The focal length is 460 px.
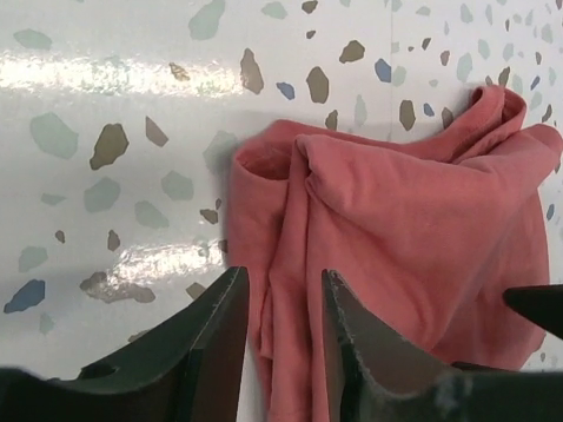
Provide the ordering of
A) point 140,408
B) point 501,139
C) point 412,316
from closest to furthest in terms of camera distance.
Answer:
1. point 140,408
2. point 412,316
3. point 501,139

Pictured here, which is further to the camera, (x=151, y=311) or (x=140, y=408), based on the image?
(x=151, y=311)

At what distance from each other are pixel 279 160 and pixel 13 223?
0.111 metres

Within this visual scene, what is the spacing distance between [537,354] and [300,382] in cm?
30.0

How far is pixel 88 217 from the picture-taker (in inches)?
7.40

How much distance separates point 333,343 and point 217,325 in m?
0.024

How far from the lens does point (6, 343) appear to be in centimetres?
17.8

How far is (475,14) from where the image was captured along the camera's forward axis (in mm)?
304

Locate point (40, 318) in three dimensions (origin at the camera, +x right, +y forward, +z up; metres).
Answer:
(-0.093, 0.183, -0.042)

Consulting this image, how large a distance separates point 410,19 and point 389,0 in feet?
0.066

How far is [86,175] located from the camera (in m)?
0.185

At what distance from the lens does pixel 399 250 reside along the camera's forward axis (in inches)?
8.82

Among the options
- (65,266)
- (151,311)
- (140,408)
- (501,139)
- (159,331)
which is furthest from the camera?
(501,139)

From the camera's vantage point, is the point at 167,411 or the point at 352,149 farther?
the point at 352,149

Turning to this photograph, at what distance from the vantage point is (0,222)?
172 mm

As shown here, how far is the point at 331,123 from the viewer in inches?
9.80

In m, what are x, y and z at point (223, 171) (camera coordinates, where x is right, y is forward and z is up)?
(-0.027, 0.218, 0.019)

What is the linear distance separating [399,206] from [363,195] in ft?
0.067

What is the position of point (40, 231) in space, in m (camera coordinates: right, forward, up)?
(-0.091, 0.179, -0.008)

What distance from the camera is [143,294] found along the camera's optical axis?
0.671 feet

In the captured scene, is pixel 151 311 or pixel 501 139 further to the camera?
pixel 501 139

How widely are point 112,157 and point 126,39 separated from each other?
48 mm

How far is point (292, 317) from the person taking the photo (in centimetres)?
22.6
